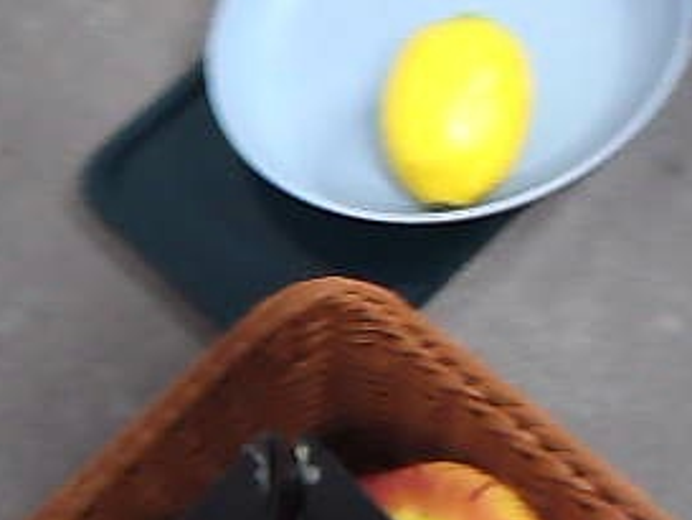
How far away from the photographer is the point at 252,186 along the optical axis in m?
0.500

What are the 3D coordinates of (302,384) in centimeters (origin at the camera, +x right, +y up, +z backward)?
(-1.5, -4.4, -41.1)

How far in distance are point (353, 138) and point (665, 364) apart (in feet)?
0.525

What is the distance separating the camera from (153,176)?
1.683ft

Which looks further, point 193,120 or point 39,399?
point 193,120

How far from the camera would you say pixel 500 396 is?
364 mm

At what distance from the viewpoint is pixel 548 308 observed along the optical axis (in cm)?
44.7

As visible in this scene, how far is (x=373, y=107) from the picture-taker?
502 millimetres

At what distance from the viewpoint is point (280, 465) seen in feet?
0.402

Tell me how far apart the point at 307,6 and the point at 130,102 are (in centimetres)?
9.6

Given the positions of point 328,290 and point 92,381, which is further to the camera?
point 92,381

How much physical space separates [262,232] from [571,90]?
143 millimetres

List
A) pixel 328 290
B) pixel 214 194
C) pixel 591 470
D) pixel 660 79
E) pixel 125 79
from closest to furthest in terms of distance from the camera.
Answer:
pixel 591 470, pixel 328 290, pixel 660 79, pixel 214 194, pixel 125 79

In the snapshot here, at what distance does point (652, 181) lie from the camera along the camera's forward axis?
0.465 meters

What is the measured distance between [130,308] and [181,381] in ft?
0.333

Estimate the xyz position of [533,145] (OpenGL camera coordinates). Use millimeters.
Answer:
(77, 47, -476)

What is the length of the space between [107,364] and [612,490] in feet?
0.725

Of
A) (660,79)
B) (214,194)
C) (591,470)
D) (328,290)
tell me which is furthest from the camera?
(214,194)

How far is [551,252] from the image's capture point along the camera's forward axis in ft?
1.505

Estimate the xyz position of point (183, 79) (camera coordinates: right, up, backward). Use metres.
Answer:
(-0.076, 0.085, -0.536)

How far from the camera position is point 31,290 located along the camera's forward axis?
50.1 cm

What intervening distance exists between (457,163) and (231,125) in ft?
0.332

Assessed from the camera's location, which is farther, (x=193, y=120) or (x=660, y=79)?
(x=193, y=120)
